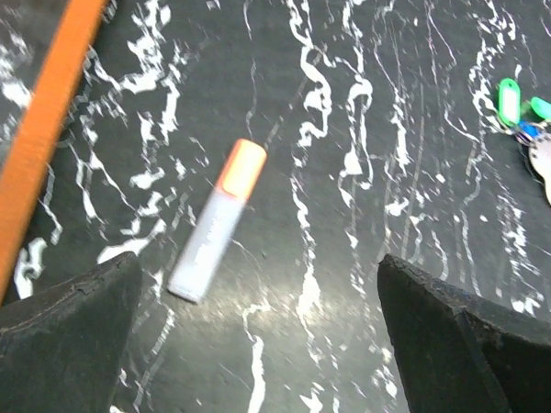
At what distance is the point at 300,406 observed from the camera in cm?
24.9

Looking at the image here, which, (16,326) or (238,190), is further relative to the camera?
(238,190)

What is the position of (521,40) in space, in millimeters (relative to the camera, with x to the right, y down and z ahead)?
(258, -174, 423)

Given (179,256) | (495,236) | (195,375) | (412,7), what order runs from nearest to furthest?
(195,375) → (179,256) → (495,236) → (412,7)

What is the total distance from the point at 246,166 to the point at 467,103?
0.760 ft

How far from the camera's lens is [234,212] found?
266 mm

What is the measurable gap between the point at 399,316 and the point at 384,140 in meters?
0.231

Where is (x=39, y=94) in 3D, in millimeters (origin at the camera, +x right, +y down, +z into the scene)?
(-148, -70, 245)

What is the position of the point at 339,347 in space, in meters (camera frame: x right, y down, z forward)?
(0.043, 0.095, 0.268)

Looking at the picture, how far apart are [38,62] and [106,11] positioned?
0.070 m

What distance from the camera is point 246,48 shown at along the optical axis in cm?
32.8

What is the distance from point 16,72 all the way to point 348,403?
31.5cm

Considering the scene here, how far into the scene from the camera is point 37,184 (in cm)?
23.0

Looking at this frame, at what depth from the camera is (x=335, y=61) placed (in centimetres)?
34.7

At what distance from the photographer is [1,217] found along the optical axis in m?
0.216

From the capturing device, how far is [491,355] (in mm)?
76

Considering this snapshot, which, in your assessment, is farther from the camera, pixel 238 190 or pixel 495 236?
pixel 495 236

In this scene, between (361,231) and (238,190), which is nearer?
(238,190)

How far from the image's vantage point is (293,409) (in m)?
0.247

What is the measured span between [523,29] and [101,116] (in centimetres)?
43.6

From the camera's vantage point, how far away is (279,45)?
1.108 feet

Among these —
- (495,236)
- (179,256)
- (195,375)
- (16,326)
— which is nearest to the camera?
(16,326)

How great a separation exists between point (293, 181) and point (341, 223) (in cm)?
4.8
